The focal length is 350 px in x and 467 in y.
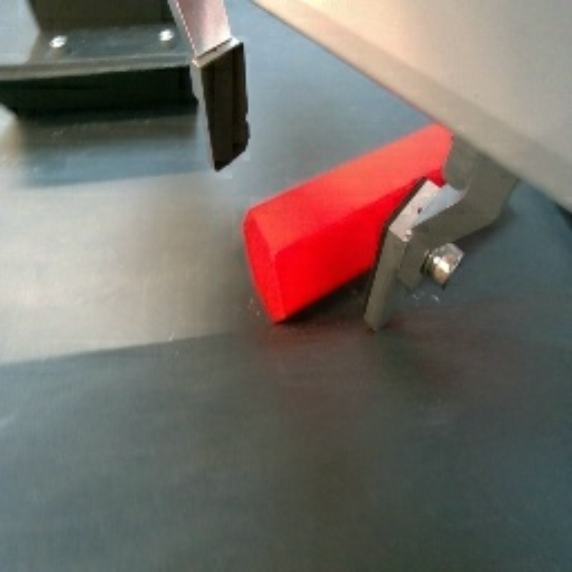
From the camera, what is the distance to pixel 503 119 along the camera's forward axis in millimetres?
64

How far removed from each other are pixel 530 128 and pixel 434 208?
0.136 ft

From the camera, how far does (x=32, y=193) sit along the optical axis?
7.68 inches

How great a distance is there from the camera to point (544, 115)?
2.36 inches

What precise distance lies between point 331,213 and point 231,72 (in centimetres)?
6.0

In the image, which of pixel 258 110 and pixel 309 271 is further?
pixel 258 110

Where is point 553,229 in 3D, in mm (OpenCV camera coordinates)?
(151, -24, 191)

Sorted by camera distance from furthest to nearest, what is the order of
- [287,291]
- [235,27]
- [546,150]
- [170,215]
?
[235,27]
[170,215]
[287,291]
[546,150]

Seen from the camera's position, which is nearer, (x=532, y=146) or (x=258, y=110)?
(x=532, y=146)

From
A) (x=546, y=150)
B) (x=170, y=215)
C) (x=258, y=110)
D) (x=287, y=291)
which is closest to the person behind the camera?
(x=546, y=150)

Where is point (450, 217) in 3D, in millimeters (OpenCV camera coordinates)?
(49, -15, 99)

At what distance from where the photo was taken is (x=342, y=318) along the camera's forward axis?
16.3cm

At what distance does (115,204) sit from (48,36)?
0.148 meters

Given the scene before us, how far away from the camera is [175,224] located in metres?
0.187

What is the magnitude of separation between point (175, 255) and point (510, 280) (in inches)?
6.69

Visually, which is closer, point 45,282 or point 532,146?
point 532,146

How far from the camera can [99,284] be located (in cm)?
16.8

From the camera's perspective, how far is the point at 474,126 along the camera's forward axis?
0.223ft

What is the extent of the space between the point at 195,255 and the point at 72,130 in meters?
0.118

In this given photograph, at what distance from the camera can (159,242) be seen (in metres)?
0.181

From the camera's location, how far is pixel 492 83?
0.063 metres

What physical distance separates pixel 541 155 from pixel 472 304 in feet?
0.387

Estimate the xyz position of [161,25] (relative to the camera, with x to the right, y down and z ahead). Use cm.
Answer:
(-9.1, -15.1, 26.8)
